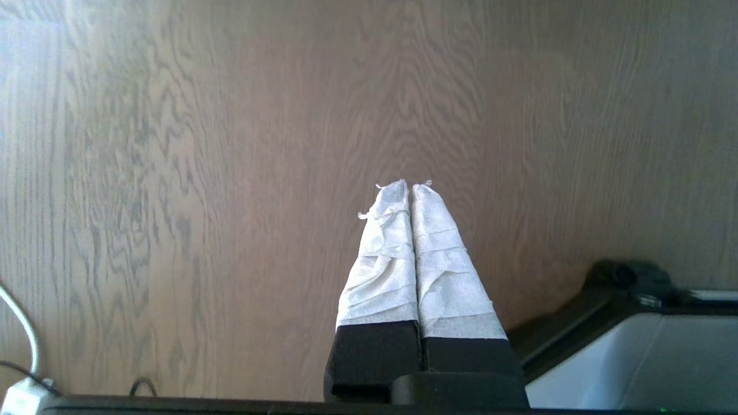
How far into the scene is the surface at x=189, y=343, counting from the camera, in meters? 0.641 meters.
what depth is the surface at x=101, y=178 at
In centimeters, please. It's roughly 60.8 centimeters from the lens.
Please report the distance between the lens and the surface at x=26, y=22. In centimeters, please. Close to 58.2 centimeters.
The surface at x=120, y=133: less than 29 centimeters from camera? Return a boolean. false
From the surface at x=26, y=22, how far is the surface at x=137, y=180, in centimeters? 29.0 centimeters
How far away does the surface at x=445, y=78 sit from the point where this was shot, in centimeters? 57.3 centimeters.
